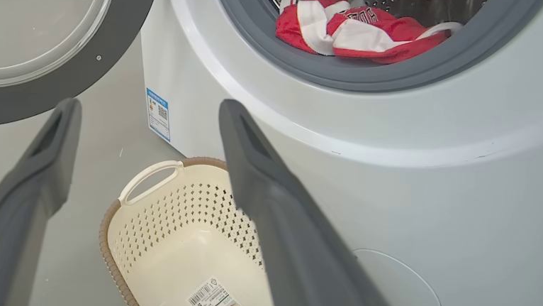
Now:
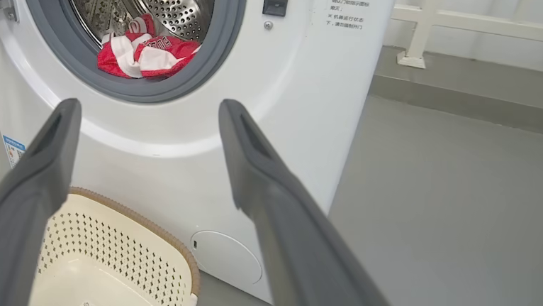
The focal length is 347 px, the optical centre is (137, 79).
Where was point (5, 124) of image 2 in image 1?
[151, 78]
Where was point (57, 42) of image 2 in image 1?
[233, 0]
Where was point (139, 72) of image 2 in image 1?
[331, 48]
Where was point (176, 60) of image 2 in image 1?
[393, 43]
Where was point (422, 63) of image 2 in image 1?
out of view
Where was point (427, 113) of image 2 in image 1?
out of view
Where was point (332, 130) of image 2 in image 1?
out of view
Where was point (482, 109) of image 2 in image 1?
out of view
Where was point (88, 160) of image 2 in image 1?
hidden
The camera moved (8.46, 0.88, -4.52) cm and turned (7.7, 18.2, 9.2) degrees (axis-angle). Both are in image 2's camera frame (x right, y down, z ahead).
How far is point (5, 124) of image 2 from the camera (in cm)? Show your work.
Match in image 1: (151, 78)
Lens distortion: small
Corrected for the turn = (151, 78) rotated by (-7.7, -18.2, -9.2) degrees = (42, 133)
Disparity in x = 42 - 5 = 37 px
Pixels from centre = 42 - 137 = -95 px
Depth = (focal length × move right - pixels from centre × move ahead) / disparity = (347 × 8.46 - (-95) × (-4.52)) / 37 = (2935.62 - 429.4) / 37 = 2506.22 / 37 = 67.7 cm
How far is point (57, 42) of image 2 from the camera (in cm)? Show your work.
Match in image 1: (233, 0)
Lens distortion: small
Corrected for the turn = (233, 0) rotated by (-7.7, -18.2, -9.2) degrees = (110, 45)
Disparity in x = 110 - 57 = 53 px
Pixels from centre = 110 - 137 = -27 px
Depth = (focal length × move right - pixels from centre × move ahead) / disparity = (347 × 8.46 - (-27) × (-4.52)) / 53 = (2935.62 - 122.04) / 53 = 2813.58 / 53 = 53.1 cm
